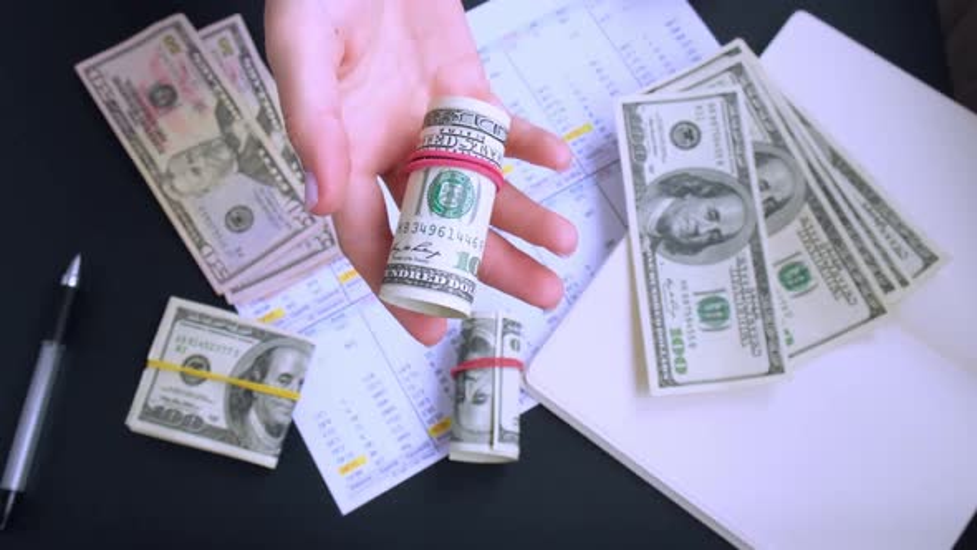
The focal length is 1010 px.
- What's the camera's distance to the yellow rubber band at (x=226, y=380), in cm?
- 43.4 cm
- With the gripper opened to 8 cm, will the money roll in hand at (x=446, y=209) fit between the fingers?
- Yes
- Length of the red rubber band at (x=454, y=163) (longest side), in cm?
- 3.3 cm
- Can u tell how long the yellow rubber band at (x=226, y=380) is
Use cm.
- 6.7 cm
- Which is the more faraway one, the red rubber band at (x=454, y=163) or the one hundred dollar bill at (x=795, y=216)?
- The one hundred dollar bill
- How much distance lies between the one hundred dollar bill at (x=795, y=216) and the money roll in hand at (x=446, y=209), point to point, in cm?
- 18.5 cm
